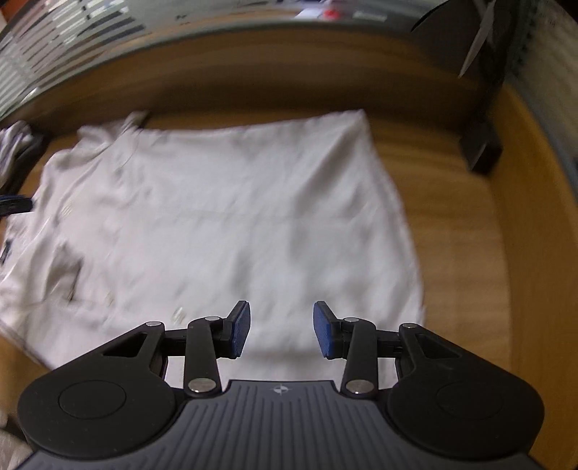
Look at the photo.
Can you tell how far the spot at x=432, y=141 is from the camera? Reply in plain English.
Relative to the camera, the spot at x=432, y=141 sits at a depth of 302 mm.

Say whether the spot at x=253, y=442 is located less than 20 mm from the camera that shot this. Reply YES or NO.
NO

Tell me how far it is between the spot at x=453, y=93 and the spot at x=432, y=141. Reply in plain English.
Going straight from the spot at x=453, y=93 to the spot at x=432, y=141 covers 78 mm.

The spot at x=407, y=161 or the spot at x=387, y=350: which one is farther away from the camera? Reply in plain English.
In this photo, of the spot at x=407, y=161 and the spot at x=387, y=350, the more distant one is the spot at x=407, y=161.

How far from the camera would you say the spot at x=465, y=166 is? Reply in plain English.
The spot at x=465, y=166 sits 281 mm from the camera.

